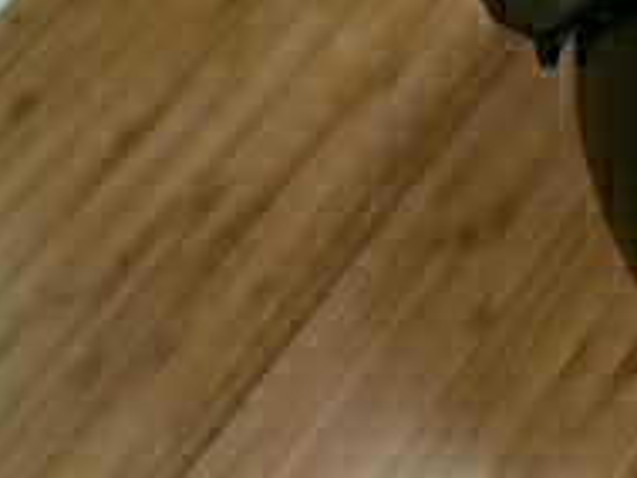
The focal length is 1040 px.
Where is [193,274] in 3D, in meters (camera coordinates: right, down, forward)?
(-0.043, 0.012, 0.367)

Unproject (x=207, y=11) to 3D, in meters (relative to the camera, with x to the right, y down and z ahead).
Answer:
(-0.042, -0.086, 0.395)

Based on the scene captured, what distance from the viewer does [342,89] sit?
1.261 ft

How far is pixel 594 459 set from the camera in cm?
35.1

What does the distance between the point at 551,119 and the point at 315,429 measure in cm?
14.2

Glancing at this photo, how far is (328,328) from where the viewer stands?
0.36 metres

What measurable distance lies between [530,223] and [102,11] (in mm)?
178

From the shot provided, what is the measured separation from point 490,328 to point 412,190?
0.06 meters

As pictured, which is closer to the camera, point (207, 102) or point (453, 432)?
point (453, 432)

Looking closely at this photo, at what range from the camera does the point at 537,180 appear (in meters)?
0.37

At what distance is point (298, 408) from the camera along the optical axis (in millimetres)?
355

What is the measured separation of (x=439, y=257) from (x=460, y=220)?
0.052 ft

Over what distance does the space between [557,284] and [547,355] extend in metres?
0.03

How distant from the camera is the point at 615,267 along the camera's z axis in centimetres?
36.6

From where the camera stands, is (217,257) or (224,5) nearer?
(217,257)

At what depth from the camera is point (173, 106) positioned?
38.5cm

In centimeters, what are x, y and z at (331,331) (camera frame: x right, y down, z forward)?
(0.5, 3.2, 36.1)

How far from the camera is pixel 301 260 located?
0.37 meters

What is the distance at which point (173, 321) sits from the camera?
1.191 feet

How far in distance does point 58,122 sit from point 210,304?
8.8 cm
